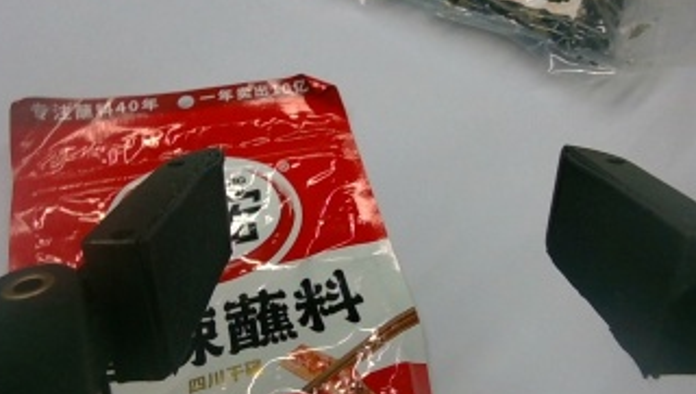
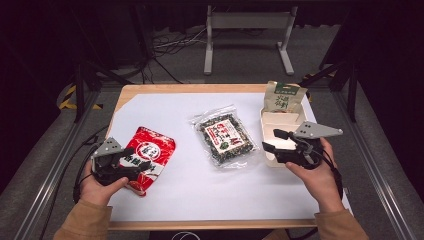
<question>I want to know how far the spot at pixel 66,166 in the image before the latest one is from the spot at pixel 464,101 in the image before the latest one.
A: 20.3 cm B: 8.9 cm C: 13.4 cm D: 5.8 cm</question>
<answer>A</answer>
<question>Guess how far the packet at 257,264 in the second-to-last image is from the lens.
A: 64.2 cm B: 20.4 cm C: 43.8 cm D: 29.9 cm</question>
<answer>B</answer>
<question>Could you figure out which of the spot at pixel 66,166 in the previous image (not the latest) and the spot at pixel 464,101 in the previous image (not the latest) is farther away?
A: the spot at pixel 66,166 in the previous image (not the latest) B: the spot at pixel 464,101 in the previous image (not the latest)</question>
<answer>B</answer>
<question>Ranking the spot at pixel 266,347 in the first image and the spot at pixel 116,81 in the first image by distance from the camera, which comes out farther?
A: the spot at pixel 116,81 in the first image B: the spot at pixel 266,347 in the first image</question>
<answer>A</answer>
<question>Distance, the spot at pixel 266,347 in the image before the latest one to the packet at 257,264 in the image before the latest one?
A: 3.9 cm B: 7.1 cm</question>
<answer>A</answer>
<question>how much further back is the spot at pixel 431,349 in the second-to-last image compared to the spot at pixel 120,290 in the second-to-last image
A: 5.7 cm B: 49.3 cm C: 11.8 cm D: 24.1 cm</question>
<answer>C</answer>
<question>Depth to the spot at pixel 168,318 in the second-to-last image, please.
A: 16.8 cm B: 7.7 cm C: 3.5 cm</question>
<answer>B</answer>
